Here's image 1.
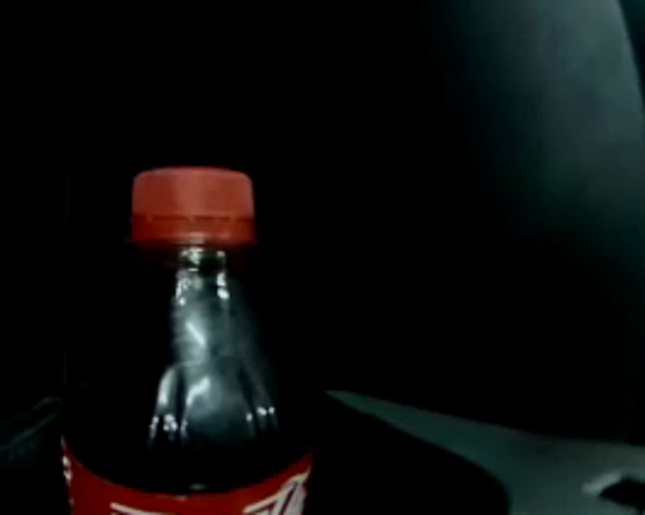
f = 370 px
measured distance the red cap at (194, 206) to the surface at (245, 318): 1.0 inches
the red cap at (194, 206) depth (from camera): 2.9 inches
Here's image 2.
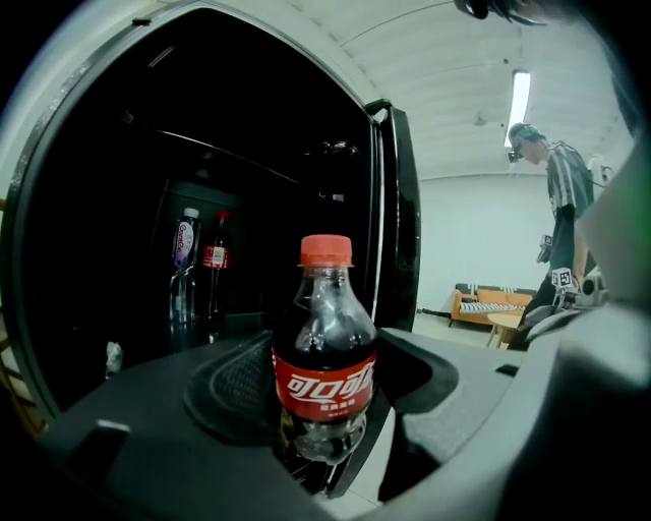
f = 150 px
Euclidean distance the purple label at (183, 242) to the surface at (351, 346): 13.6 inches
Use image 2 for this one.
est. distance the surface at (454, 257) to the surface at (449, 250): 6.5 inches
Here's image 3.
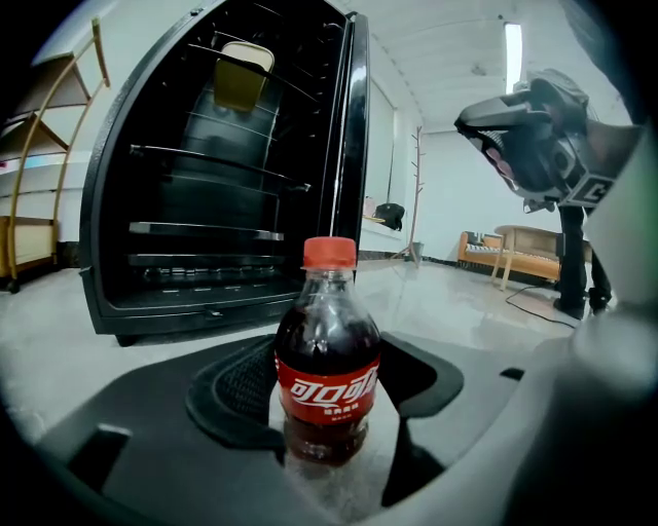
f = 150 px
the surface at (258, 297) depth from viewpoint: 8.9 inches
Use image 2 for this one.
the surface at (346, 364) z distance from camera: 2.4 inches
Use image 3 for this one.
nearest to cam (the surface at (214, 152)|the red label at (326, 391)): The red label at (326, 391)
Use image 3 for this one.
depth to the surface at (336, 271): 4.0 inches
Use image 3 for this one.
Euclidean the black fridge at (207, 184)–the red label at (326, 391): 16.5 inches
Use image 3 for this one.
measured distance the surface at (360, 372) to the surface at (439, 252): 130.1 inches
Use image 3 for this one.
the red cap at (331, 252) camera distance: 4.1 inches
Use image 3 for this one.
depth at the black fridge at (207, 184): 10.9 inches
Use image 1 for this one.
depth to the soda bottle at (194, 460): 2.4 inches
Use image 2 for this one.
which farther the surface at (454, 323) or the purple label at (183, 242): The surface at (454, 323)
